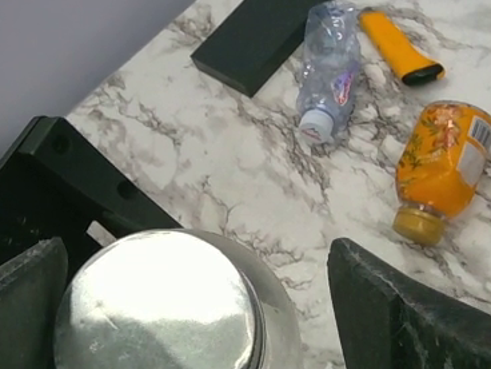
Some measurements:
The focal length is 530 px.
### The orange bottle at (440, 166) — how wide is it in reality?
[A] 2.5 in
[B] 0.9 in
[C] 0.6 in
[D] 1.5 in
A

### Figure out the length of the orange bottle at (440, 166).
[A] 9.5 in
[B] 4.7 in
B

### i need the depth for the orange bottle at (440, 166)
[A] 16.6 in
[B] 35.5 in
A

